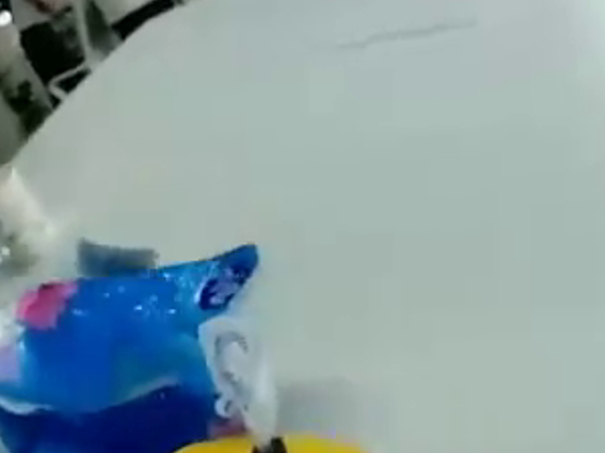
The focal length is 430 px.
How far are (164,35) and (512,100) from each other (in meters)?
0.76

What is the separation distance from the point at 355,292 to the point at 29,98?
4.37 metres

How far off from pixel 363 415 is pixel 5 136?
172.50 inches

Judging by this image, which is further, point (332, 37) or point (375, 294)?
point (332, 37)

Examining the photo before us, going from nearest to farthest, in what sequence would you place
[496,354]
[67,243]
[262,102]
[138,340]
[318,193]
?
[138,340] → [496,354] → [318,193] → [67,243] → [262,102]

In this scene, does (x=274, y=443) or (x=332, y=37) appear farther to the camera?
(x=332, y=37)

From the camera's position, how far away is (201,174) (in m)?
0.34

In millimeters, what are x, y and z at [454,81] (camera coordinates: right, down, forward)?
(123, -114, 314)

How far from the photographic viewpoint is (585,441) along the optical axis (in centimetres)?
12.3

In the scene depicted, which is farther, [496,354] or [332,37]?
[332,37]

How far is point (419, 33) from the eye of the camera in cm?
39.4

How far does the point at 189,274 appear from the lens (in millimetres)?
145

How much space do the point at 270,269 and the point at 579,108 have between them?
0.780 ft

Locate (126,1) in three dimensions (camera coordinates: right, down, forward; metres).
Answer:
(-0.850, -1.138, 1.795)

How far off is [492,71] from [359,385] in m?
0.27

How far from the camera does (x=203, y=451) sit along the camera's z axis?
0.303 feet

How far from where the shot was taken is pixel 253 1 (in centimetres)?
72.6

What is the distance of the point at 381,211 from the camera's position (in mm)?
246

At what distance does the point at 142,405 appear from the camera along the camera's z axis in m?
0.11

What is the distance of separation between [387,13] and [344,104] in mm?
203

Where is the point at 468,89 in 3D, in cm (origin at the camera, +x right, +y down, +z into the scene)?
(12.9, -10.3, 30.0)

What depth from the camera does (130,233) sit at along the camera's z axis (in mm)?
321

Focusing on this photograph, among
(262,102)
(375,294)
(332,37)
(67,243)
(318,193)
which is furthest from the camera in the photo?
(332,37)
